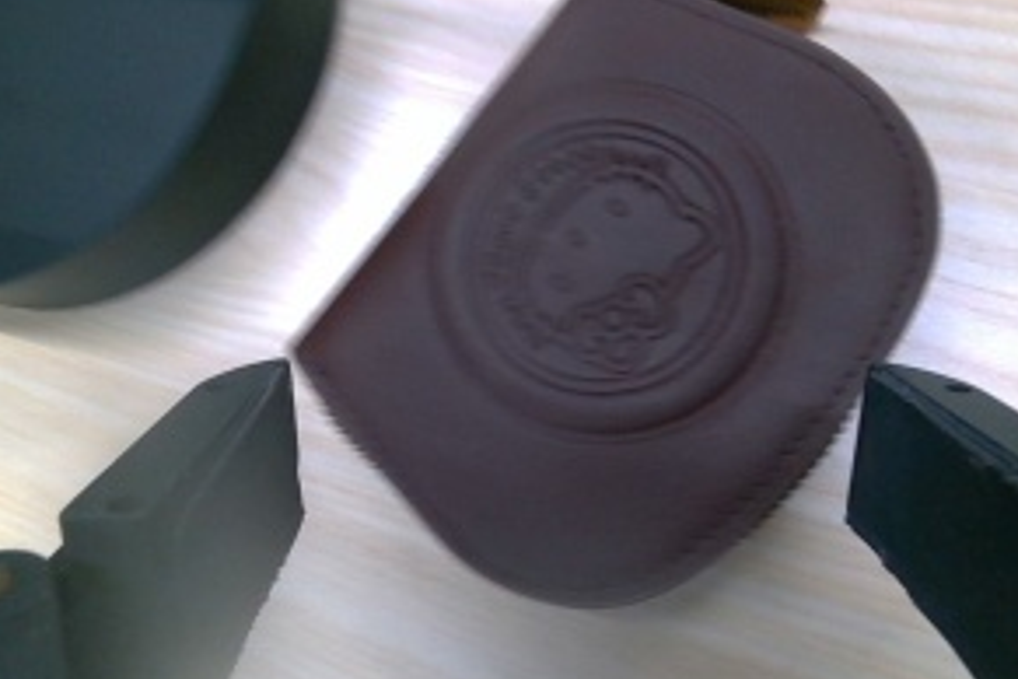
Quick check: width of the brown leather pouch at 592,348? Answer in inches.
4.1 in

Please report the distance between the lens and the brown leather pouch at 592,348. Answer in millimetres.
129 mm

